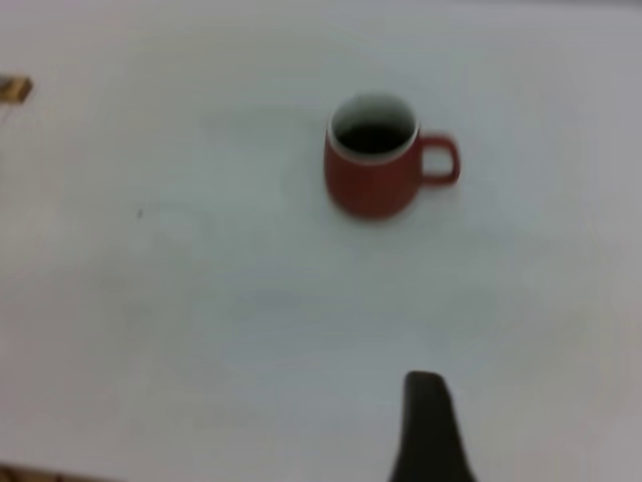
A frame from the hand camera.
the depth at the spot at (x=309, y=265)? 581 millimetres
quick q: the spot at (x=116, y=202) farther from cam than the red cup located at (x=373, y=172)? (yes/no) yes
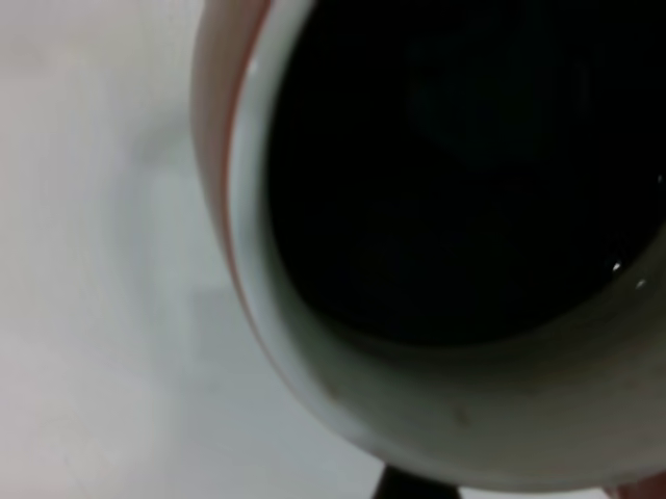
the depth at the spot at (x=174, y=282)? 190 millimetres
